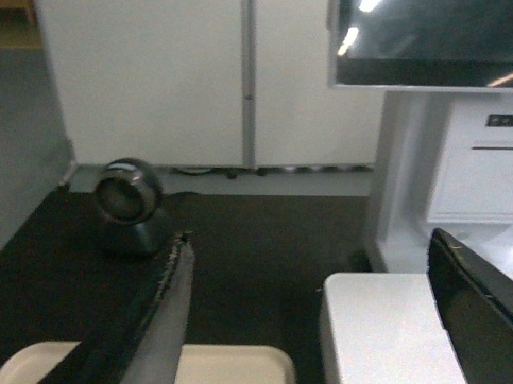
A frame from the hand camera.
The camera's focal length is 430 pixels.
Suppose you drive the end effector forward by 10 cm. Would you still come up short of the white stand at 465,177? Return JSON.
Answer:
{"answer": true}
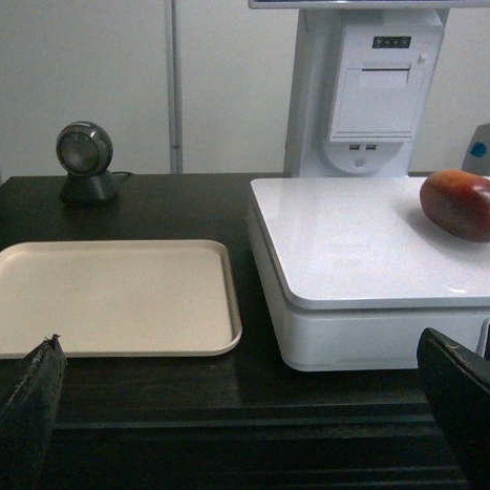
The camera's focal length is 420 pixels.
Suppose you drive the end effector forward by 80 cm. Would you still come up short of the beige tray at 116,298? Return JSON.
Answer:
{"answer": false}
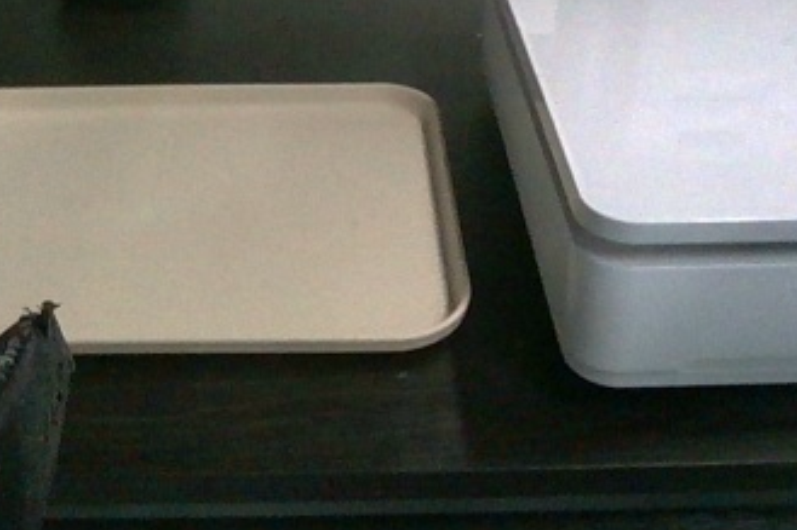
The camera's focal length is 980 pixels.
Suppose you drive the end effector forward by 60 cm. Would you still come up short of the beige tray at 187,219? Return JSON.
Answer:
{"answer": false}
